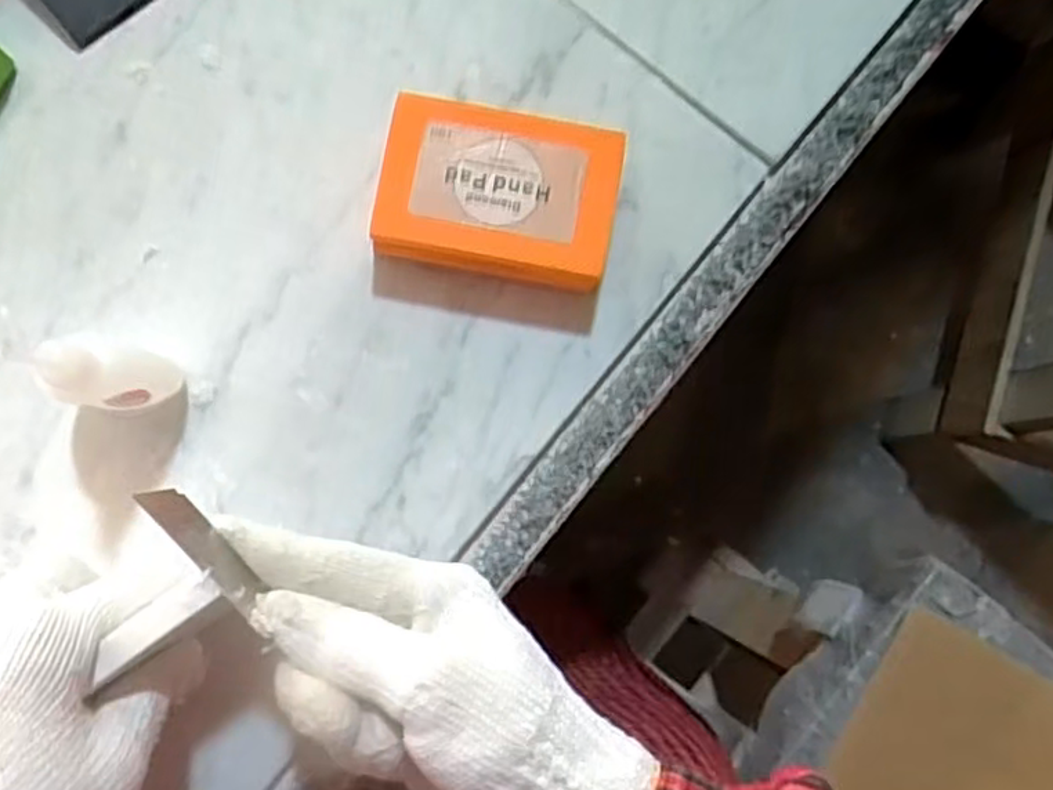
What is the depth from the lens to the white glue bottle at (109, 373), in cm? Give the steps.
Edge pixels: (32, 364), (183, 386)
Actual size across the view ≈ 5.6 cm
Size in pixels = √((183 − 32)² + (386 − 364)²) = 153 px
Focal length ≈ 860 px
Distance from the camera = focal length × actual size / size in pixels = 860 × 5.6 / 153 = 31.5 cm
